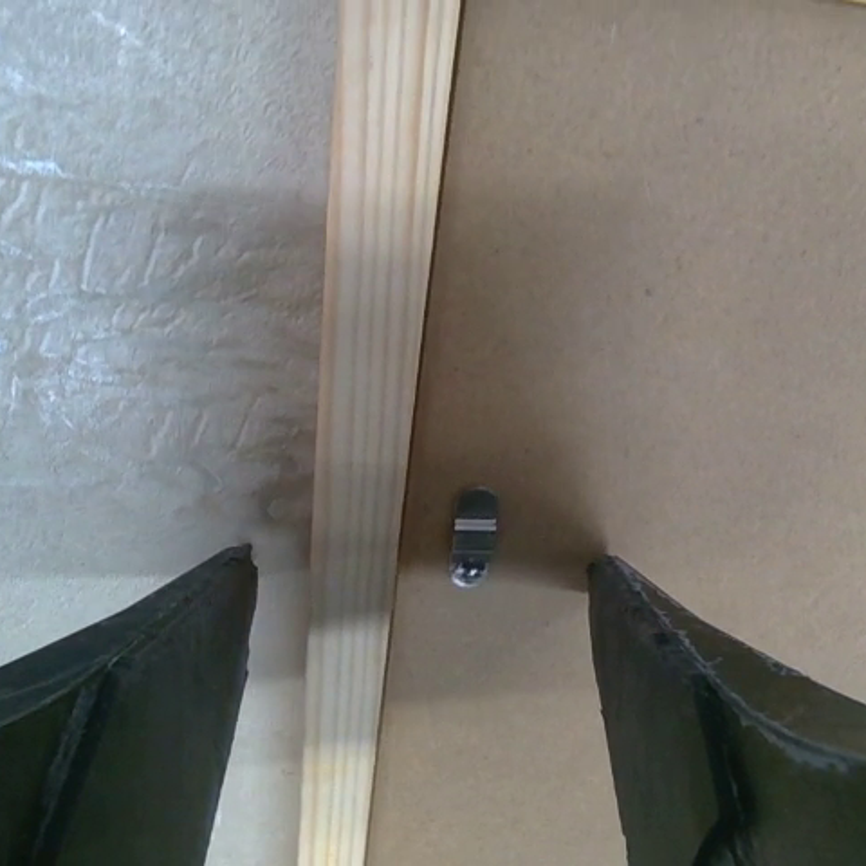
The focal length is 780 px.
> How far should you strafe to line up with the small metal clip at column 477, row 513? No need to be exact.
right by 10 mm
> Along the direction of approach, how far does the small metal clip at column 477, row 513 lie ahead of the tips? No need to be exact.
8 mm
